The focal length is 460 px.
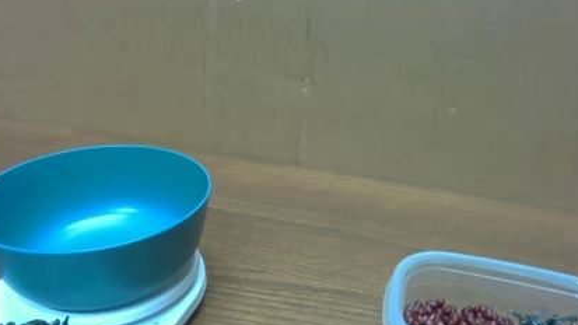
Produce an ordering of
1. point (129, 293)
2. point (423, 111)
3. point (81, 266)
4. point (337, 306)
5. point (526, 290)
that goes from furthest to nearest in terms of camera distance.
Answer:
1. point (423, 111)
2. point (337, 306)
3. point (526, 290)
4. point (129, 293)
5. point (81, 266)

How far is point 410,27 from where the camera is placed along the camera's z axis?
1.825 feet

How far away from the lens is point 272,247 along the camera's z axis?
1.514 feet

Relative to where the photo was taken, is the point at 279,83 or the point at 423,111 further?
the point at 279,83

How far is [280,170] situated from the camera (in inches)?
25.38

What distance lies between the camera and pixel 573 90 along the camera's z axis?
1.731 feet

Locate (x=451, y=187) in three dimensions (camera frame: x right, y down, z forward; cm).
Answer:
(21.8, 3.3, 60.7)

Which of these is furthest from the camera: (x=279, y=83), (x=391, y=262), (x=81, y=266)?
(x=279, y=83)

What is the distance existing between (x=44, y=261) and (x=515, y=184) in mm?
541

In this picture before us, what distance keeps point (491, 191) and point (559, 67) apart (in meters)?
0.169

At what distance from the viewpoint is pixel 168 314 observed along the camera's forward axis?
33.2cm

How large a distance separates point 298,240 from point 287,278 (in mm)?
68

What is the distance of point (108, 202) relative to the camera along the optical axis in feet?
1.350

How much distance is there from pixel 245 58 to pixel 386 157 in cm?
23.7

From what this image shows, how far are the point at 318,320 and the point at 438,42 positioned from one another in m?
0.366

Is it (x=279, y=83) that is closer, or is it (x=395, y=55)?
(x=395, y=55)

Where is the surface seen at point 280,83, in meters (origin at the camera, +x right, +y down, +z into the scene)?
(-0.011, -0.108, 0.628)

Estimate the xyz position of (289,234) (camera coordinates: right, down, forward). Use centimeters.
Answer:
(0.0, 7.8, 48.6)

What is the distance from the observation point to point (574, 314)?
0.312 meters

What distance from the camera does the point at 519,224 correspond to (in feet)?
1.762

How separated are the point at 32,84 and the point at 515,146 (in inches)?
28.99

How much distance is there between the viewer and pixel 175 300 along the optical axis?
1.123 feet

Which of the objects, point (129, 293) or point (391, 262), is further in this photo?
point (391, 262)
